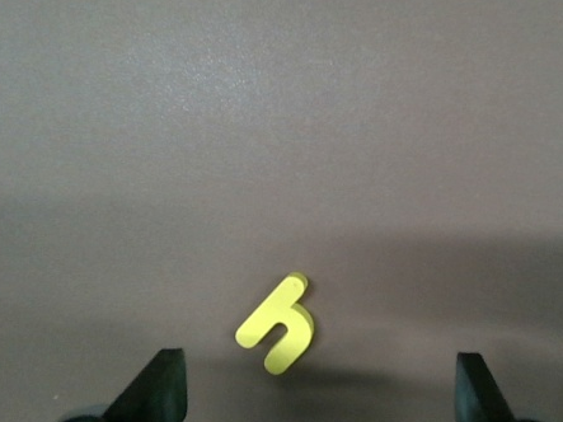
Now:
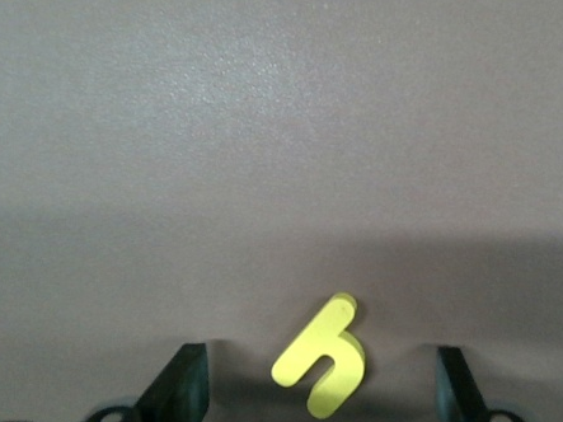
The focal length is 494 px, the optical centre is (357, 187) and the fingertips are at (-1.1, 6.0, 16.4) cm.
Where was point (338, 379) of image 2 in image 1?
[290, 342]
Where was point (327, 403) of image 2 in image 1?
[280, 362]
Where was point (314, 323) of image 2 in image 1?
[271, 297]
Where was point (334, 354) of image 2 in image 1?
[287, 322]
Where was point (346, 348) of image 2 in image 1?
[297, 318]
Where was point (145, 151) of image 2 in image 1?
[133, 151]
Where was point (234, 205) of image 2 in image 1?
[208, 197]
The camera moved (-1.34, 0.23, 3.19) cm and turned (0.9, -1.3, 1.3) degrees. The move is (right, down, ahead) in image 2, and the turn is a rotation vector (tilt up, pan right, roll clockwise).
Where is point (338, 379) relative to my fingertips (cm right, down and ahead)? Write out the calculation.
Same point in image 1: (290, 342)
Lens distortion: small
With the camera's turn undone = (290, 342) rotated by (-0.9, 1.3, -1.3) degrees = (305, 351)
Disparity in x = 305 - 338 = -33 px
Pixels from centre = 305 - 357 = -52 px
Depth = (focal length * move right - pixels from centre * move ahead) / disparity = (494 * (-1.34) - (-52) * 3.19) / (-33) = (-661.96 - (-165.88)) / (-33) = -496.08 / (-33) = 15.0 cm
Right of the camera = (x - centre x) * depth / focal length = (338 - 357) * 15.0 / 494 = -0.6 cm
Down from the camera = (y - centre y) * depth / focal length = (379 - 187) * 15.0 / 494 = 5.8 cm
From the fingertips = (right, down, depth) - fingertips = (-0.6, 5.8, 15.0) - (-1.1, 6.0, 16.4) = (0.5, -0.2, -1.4) cm
Between the fingers? yes
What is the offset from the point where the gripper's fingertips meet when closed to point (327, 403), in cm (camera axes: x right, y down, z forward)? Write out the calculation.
Same point in image 1: (280, 362)
Lens distortion: small
With the camera's turn undone = (280, 362) rotated by (-0.9, 1.3, -1.3) degrees = (295, 372)
Disparity in x = 295 - 327 = -32 px
Pixels from centre = 295 - 357 = -62 px
Depth = (focal length * move right - pixels from centre * move ahead) / disparity = (494 * (-1.34) - (-62) * 3.19) / (-32) = (-661.96 - (-197.78)) / (-32) = -464.18 / (-32) = 14.5 cm
Right of the camera = (x - centre x) * depth / focal length = (327 - 357) * 14.5 / 494 = -0.9 cm
Down from the camera = (y - centre y) * depth / focal length = (403 - 187) * 14.5 / 494 = 6.3 cm
From the fingertips = (right, down, depth) - fingertips = (-0.9, 6.3, 14.5) - (-1.1, 6.0, 16.4) = (0.2, 0.3, -1.9) cm
Between the fingers? yes
